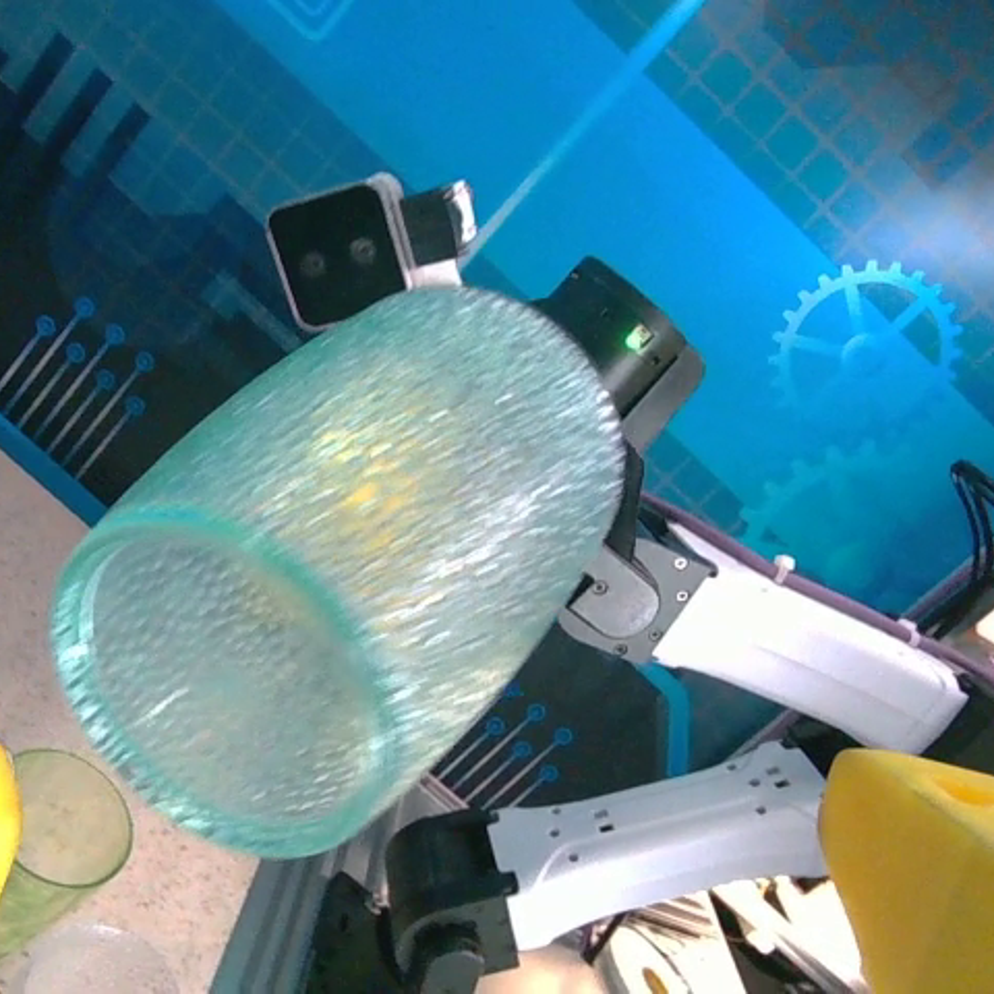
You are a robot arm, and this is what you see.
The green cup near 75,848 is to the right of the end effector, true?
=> nope
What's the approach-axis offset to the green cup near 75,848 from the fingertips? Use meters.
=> 0.191 m
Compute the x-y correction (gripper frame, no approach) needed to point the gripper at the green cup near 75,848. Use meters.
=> 0.160 m to the left, 0.248 m down
